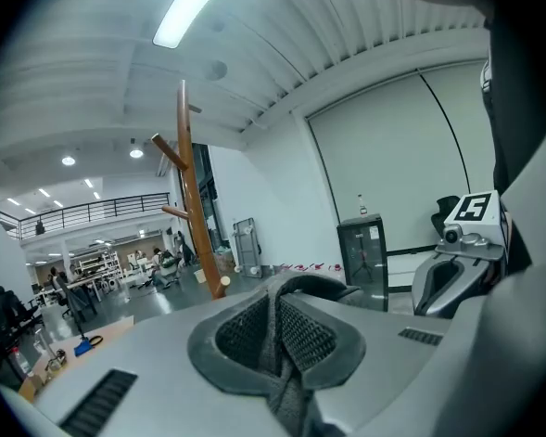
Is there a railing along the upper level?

Yes, a dark railing runs along the upper level on the left.

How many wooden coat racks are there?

There is one wooden coat rack.

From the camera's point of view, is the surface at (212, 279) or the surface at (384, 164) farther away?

the surface at (384, 164)

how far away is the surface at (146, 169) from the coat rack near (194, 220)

6.16 m

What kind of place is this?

It is a large, open indoor workspace with desks and a high white ceiling.

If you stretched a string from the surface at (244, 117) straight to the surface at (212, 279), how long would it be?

2.51 m

